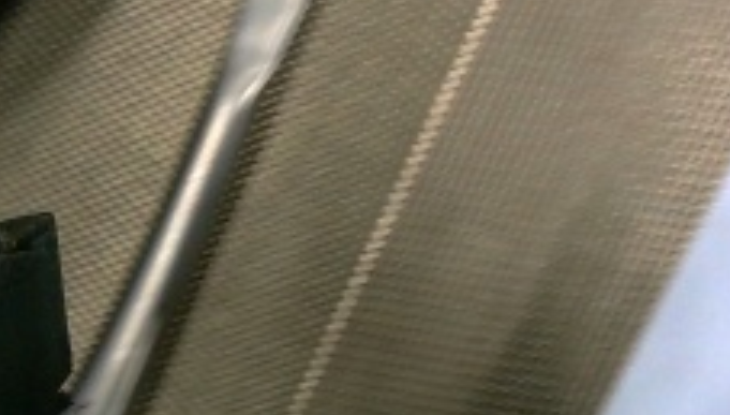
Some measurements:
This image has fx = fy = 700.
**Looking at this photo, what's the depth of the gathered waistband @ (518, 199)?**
no gathered waistband in this image

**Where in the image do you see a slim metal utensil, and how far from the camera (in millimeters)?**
(207, 181), 143 millimeters

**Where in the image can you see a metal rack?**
metal rack not found

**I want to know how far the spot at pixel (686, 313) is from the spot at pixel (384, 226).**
approx. 61 millimeters

